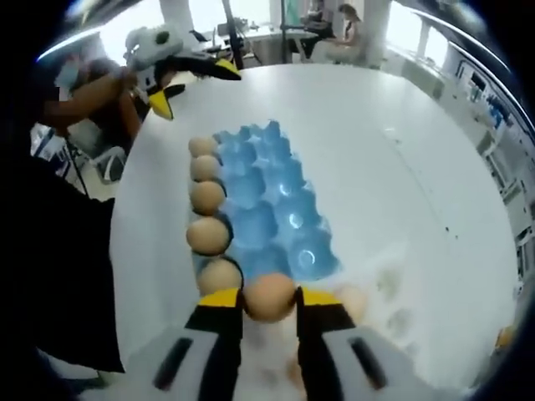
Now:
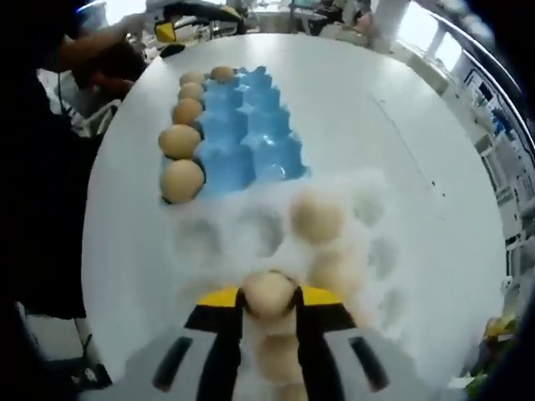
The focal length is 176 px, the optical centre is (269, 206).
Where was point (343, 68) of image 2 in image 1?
[352, 104]
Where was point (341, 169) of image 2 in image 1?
[365, 243]
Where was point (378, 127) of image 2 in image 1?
[396, 180]
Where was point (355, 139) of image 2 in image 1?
[377, 203]
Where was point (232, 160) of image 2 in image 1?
[266, 257]
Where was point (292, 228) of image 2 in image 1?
hidden
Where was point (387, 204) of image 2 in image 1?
[406, 274]
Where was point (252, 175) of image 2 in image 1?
[289, 274]
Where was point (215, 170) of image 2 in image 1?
[251, 269]
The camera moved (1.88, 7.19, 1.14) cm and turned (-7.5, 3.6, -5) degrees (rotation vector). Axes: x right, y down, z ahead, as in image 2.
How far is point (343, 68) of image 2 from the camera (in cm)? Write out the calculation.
Same point in image 1: (352, 104)
Lens distortion: too large to triangulate
Estimated depth ≈ 30.5 cm
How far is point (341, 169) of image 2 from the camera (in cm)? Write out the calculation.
Same point in image 1: (365, 243)
Lens distortion: too large to triangulate
Estimated depth ≈ 18.8 cm
